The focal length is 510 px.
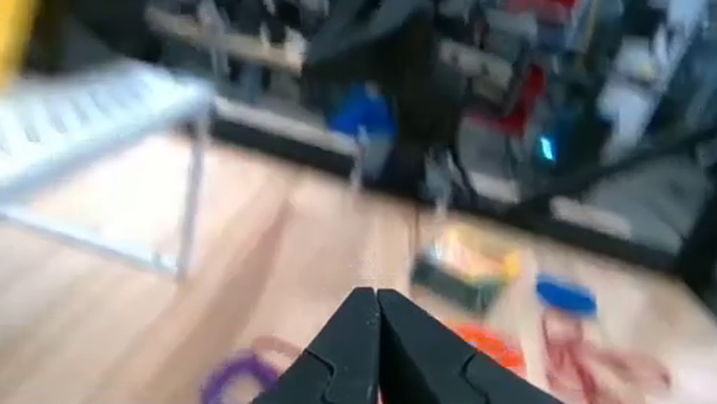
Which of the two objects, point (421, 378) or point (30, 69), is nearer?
point (421, 378)

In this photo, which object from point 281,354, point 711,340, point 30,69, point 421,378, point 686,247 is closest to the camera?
point 421,378

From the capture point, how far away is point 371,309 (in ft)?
0.30

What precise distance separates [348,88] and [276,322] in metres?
0.16

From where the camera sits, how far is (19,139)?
18.0 centimetres

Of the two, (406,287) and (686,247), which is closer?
(406,287)

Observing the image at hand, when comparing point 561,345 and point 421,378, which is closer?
point 421,378

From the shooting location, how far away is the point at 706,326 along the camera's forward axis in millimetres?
528

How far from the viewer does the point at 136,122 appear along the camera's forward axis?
0.761 ft

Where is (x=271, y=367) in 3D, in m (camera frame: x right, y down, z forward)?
(-0.053, 0.101, 0.301)

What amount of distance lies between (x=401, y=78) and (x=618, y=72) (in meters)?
3.69

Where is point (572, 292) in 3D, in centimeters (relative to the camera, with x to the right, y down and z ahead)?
(21.0, 9.0, 50.4)

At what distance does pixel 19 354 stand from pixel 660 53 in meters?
4.00

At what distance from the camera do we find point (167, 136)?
61.5 centimetres

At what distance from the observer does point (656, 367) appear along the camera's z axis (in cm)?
42.9

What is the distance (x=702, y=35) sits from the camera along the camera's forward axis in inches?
135.93

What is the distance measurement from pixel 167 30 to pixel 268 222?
158.0cm

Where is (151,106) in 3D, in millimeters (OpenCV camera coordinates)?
(-107, -49, 257)

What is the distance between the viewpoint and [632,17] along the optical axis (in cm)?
344.9

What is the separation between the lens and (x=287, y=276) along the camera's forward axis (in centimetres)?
40.0

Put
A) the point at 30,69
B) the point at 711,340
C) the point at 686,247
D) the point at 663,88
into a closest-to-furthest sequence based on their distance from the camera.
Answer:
the point at 30,69 < the point at 711,340 < the point at 686,247 < the point at 663,88

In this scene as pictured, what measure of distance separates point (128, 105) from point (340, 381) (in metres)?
0.23

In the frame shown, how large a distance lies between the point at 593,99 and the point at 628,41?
40.9 cm
